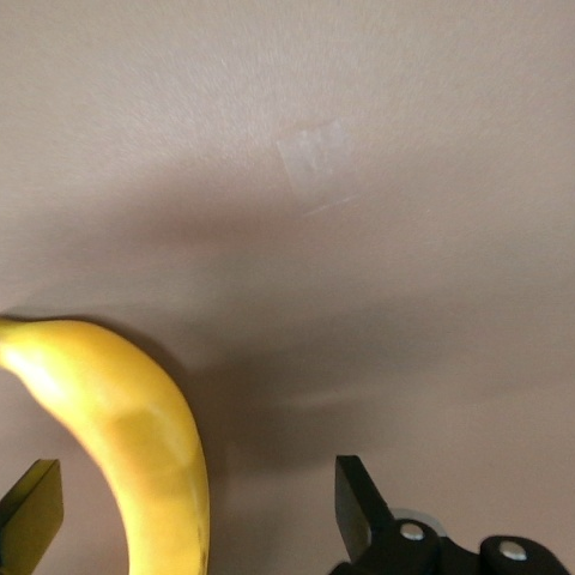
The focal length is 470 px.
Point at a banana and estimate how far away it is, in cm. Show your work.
Pixel: (86, 374)
Opposite edges: (27, 322), (208, 549)
Size in the image = √((208 − 27)² + (549 − 322)²) = 290 px
Actual size ≈ 11.3 cm
Distance from the camera = focal length × actual size ÷ size in the image = 470 × 11.3 ÷ 290 = 18.3 cm
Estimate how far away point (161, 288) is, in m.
0.184
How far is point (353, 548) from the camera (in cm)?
12.5
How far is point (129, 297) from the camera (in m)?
0.185
